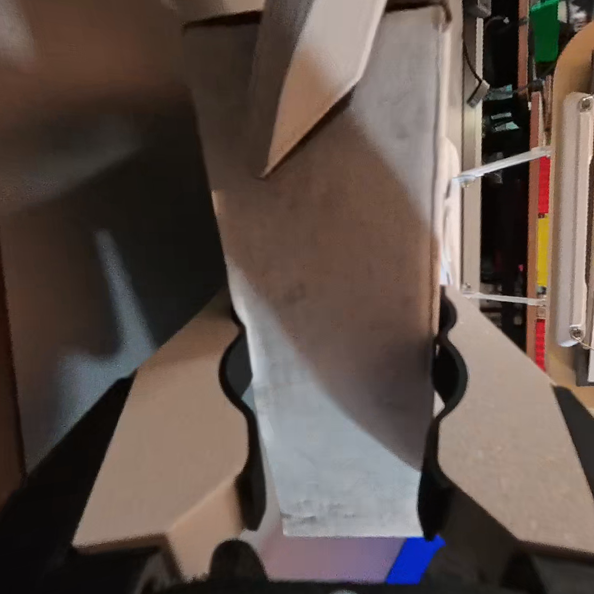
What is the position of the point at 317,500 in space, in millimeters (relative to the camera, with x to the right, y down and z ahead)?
(7, 64, 130)

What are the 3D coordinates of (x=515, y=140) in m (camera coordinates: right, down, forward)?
(0.945, -0.659, 1.774)

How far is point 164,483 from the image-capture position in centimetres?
7.1

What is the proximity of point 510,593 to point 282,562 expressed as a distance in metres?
0.202

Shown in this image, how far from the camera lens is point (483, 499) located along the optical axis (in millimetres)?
62

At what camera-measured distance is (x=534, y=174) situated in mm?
1617

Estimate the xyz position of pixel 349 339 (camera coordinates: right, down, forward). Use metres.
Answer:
(0.014, 0.011, 0.108)

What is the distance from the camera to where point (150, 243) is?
15.3cm

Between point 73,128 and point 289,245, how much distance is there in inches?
3.00

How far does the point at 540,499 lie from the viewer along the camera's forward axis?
0.201ft

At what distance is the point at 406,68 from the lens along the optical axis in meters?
0.083

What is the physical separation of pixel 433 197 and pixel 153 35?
0.391ft

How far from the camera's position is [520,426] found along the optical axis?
0.074m

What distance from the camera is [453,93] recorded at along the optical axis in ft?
1.801

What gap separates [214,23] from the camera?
0.089 metres
